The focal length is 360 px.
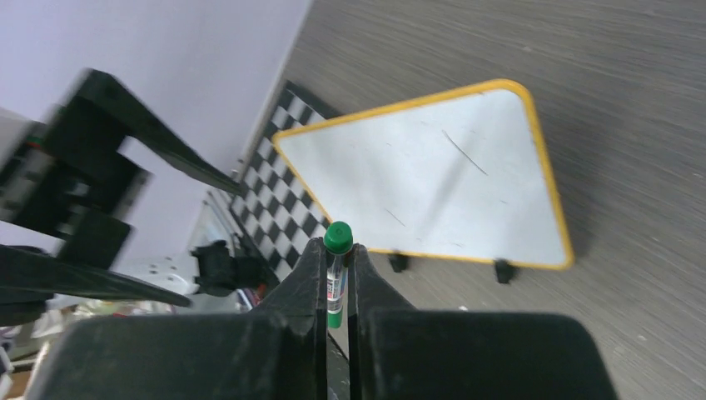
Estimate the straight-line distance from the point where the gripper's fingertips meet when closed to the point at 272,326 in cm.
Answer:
11.5

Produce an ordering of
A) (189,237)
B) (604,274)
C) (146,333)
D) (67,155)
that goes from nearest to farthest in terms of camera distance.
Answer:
(146,333)
(67,155)
(604,274)
(189,237)

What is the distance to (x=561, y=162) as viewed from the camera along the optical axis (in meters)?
0.39

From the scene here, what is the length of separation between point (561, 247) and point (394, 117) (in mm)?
197

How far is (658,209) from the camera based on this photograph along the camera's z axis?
0.33 meters

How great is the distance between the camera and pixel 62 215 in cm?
24.3

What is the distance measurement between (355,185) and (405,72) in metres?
0.23

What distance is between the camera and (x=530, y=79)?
0.42 metres

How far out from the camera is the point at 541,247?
0.35 meters

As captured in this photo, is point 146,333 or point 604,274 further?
point 604,274

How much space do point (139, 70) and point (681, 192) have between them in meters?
0.81

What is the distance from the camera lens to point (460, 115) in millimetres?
287

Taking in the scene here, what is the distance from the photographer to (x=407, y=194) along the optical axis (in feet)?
1.29

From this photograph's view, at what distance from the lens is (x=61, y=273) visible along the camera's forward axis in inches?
8.63

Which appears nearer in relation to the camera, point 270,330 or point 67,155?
point 270,330

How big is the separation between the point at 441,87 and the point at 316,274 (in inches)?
17.88

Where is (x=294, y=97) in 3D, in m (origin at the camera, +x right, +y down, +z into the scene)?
(-0.105, -0.207, 0.692)

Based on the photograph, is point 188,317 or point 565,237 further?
point 565,237

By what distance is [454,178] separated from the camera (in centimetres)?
34.0

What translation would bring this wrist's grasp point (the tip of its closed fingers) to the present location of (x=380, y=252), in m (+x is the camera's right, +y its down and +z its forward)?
(0.049, 0.051, 0.368)

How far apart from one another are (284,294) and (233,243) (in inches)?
28.75

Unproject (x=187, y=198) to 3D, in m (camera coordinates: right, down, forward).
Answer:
(-0.403, -0.015, 0.898)

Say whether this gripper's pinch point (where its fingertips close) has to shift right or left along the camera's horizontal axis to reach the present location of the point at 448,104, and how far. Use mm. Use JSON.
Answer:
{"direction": "right", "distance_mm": 82}

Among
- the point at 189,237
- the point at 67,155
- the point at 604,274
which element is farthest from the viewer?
the point at 189,237

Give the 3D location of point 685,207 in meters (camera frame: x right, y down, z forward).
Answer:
(0.299, 0.002, 0.316)

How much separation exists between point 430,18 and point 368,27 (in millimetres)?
122

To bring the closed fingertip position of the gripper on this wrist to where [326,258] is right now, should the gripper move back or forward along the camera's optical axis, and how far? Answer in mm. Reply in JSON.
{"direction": "back", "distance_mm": 26}
